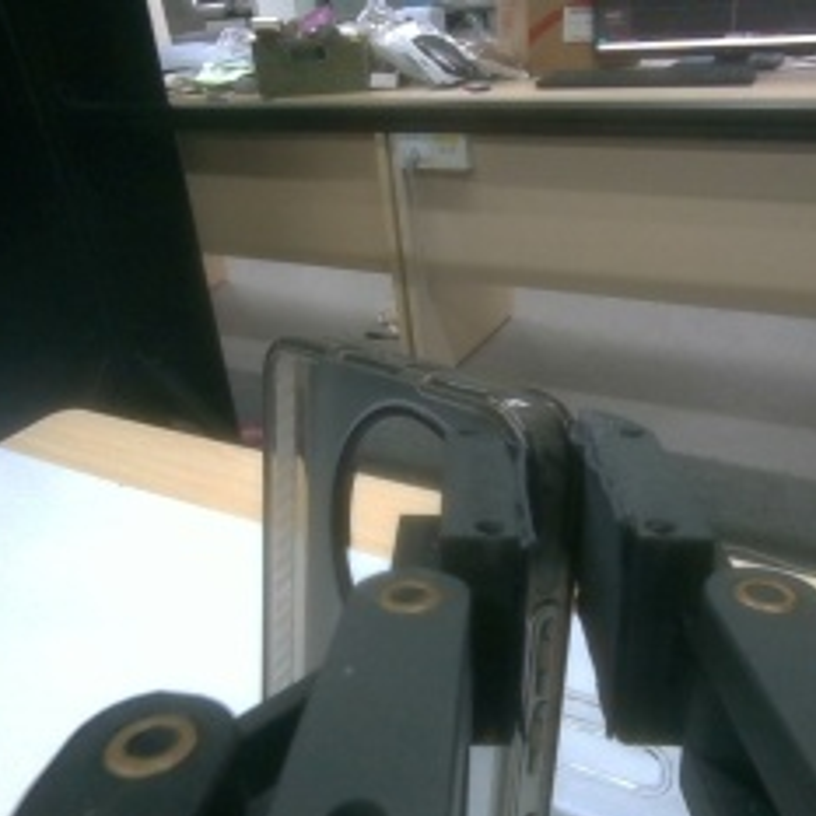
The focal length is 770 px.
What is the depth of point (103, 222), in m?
1.46
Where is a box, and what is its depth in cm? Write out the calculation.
Position in the image: (530, 40)
Endpoints: (499, 38), (590, 38)
Apparent span = 590 − 499 = 91 px
Actual span ≈ 21.4 cm
Distance = focal length × actual span ÷ apparent span = 770 × 21.4 ÷ 91 = 181.1 cm
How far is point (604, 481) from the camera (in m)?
0.09
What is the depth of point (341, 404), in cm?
14.3
